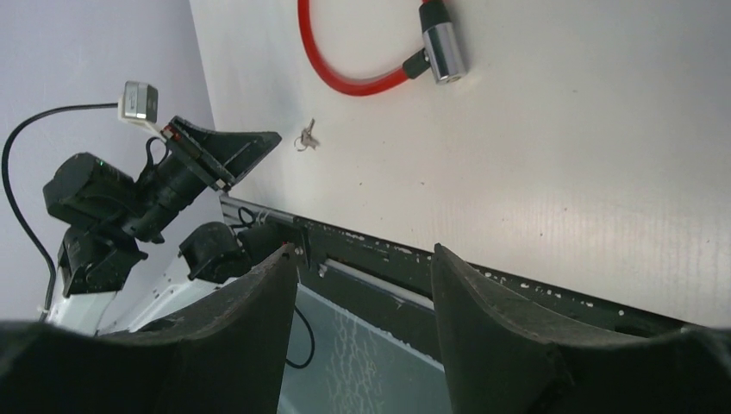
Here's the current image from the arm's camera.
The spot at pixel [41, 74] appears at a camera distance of 65.5 cm.
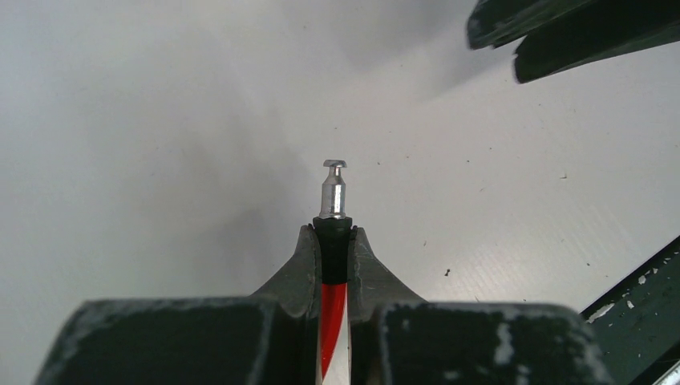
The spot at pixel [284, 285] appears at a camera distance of 8.5 cm.
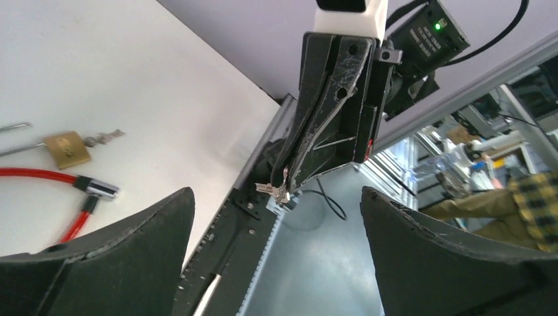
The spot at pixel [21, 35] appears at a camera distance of 49.0 cm.
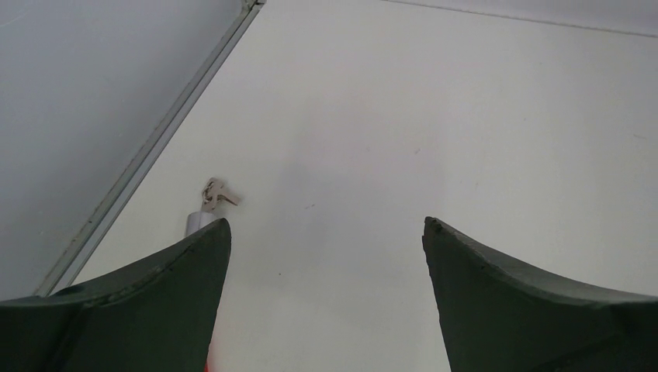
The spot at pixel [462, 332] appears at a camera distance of 10.6 cm.
